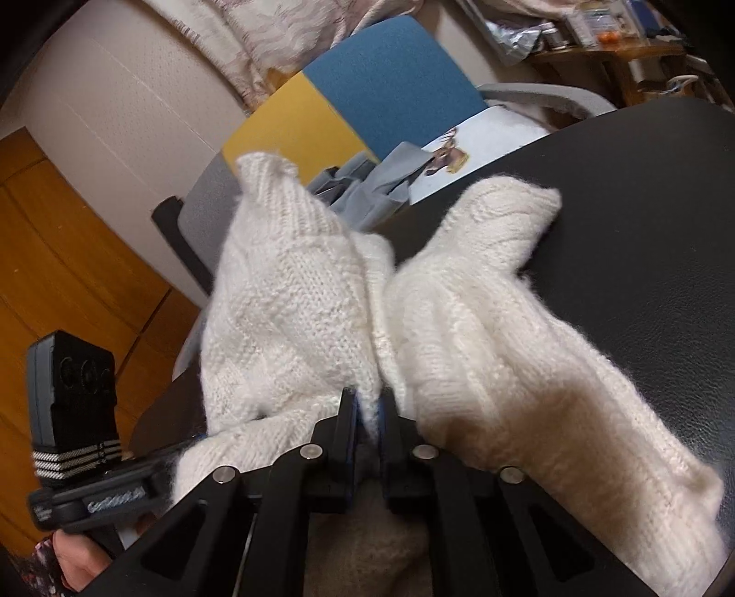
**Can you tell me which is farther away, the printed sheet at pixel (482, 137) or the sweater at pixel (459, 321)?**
The printed sheet.

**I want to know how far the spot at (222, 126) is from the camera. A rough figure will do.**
835 mm.

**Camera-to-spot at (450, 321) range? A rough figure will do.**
126 mm.

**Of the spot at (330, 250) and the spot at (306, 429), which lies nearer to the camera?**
The spot at (306, 429).

